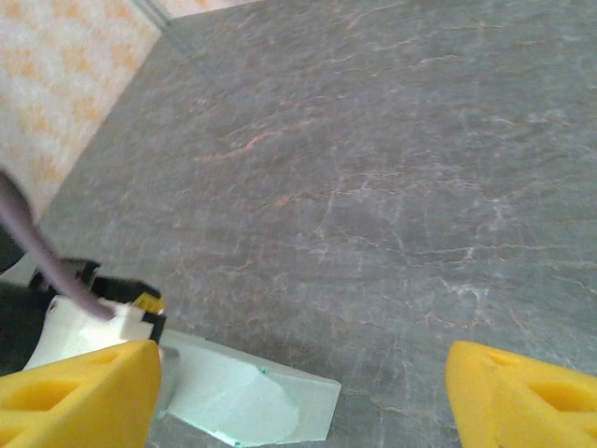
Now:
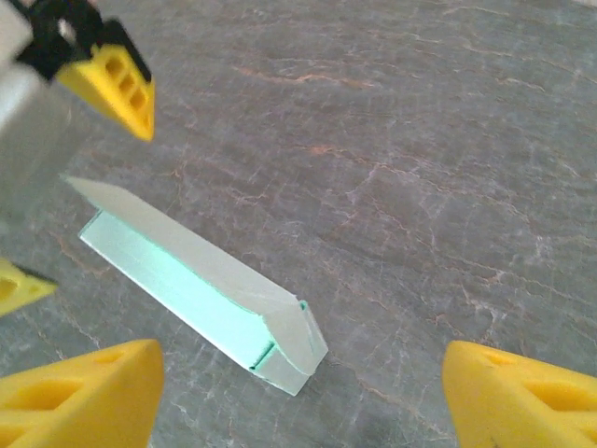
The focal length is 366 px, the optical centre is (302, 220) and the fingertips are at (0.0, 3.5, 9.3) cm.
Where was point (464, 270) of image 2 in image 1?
[436, 261]
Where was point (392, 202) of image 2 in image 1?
[355, 222]
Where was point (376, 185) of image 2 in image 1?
[337, 212]
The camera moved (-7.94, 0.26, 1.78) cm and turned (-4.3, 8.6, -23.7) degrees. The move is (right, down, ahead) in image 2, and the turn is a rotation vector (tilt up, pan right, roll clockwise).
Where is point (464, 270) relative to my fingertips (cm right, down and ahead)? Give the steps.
In image 1: (436, 261)
Lens distortion: small
Without the rotation = (436, 261) rotated by (4.3, -8.6, 23.7) degrees = (356, 270)
Shift in x = 356 − 464 = -108 px
Pixels from centre = 356 − 302 = 54 px
Depth = (focal length × move right − pixels from centre × move ahead) ÷ shift = (366 × (-7.94) − 54 × 1.78) ÷ (-108) = (-2906.04 − 96.12) ÷ (-108) = -3002.16 ÷ (-108) = 27.8 cm
Right of the camera = (x − centre x) × depth ÷ focal length = (464 − 302) × 27.8 ÷ 366 = 12.3 cm
Down from the camera = (y − centre y) × depth ÷ focal length = (270 − 220) × 27.8 ÷ 366 = 3.8 cm
Offset = (right, down, depth) − fingertips = (12.3, 3.8, 27.8) − (0.0, 3.5, 9.3) = (12.3, 0.3, 18.5) cm
Between the fingers? no
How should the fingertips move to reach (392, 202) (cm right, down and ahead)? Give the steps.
In image 1: (355, 222)
Lens distortion: small
Without the rotation = (355, 222) rotated by (4.3, -8.6, 23.7) degrees = (302, 205)
Shift in x = 302 − 392 = -90 px
Pixels from centre = 302 − 302 = 0 px
Depth = (focal length × move right − pixels from centre × move ahead) ÷ shift = (366 × (-7.94) − 0 × 1.78) ÷ (-90) = (-2906.04 − 0) ÷ (-90) = -2906.04 ÷ (-90) = 32.3 cm
Right of the camera = (x − centre x) × depth ÷ focal length = (392 − 302) × 32.3 ÷ 366 = 7.9 cm
Down from the camera = (y − centre y) × depth ÷ focal length = (202 − 220) × 32.3 ÷ 366 = -1.6 cm
Offset = (right, down, depth) − fingertips = (7.9, -1.6, 32.3) − (0.0, 3.5, 9.3) = (7.9, -5.1, 23.0) cm
Between the fingers? no
